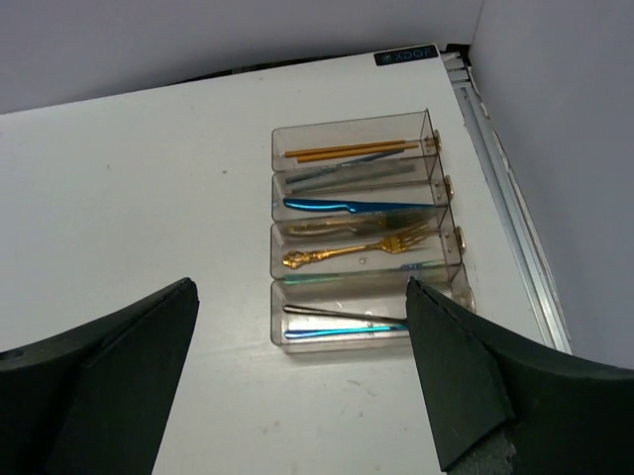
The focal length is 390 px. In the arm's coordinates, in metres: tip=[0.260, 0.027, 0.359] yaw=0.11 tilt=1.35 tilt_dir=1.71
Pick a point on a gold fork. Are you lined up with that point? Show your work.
Gold fork: pixel (352, 247)
Going straight down, the gripper lands at: (348, 386)
Offset right in the image ~ 0.010 m
Offset up in the image ~ 0.180 m
Image right, in the arm's axes = (cos(yaw), sin(yaw)) = (cos(0.11), sin(0.11)) = (0.994, 0.110)
Image up, in the arm's axes = (-sin(yaw), cos(yaw)) = (-0.110, 0.994)
Move = offset right * image right + offset up * image up = 0.010 * (0.994, 0.110) + 0.180 * (-0.110, 0.994) = (-0.010, 0.180) m
New position = tip + move = (0.260, 0.027) + (-0.010, 0.180) = (0.250, 0.207) m
Distance to move = sqrt((-0.010)**2 + 0.180**2) = 0.180 m
Lined up (within 0.02 m)? 0.180 >= 0.02, so no
